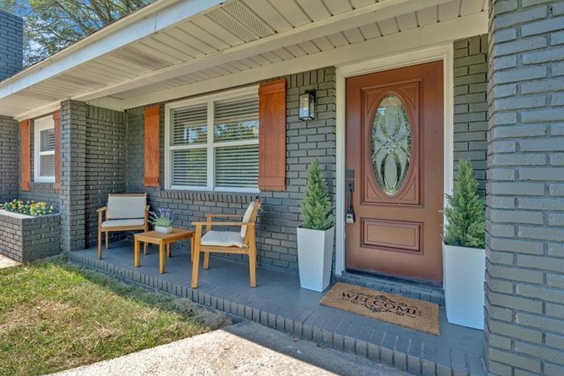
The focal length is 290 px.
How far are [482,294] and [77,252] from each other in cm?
492

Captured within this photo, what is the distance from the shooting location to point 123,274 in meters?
3.45

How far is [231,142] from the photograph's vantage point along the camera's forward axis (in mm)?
3956

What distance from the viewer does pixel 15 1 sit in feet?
20.0

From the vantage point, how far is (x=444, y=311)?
2.43 m

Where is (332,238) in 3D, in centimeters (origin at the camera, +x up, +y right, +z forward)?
(-51, 51, 300)

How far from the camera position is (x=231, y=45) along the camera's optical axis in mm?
2675

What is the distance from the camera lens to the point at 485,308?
6.35 ft

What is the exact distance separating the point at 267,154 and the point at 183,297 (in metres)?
1.77

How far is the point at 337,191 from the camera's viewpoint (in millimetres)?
3106

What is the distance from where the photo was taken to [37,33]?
7004 mm

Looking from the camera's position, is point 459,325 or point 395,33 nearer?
point 459,325

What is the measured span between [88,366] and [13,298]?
5.41ft

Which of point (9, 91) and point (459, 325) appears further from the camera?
point (9, 91)

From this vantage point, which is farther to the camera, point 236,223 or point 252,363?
point 236,223

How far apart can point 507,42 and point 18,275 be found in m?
5.11

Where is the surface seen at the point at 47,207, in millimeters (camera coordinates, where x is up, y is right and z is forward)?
(-313, -3802, 4735)

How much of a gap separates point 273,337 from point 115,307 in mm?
1522

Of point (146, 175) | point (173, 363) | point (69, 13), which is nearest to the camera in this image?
point (173, 363)

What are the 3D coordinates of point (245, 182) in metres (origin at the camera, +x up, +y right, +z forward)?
(0.08, -0.47, 3.86)

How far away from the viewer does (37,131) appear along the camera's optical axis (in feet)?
17.9

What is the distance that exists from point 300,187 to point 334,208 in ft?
1.49

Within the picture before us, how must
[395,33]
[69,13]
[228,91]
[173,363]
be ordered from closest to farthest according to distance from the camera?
[173,363]
[395,33]
[228,91]
[69,13]
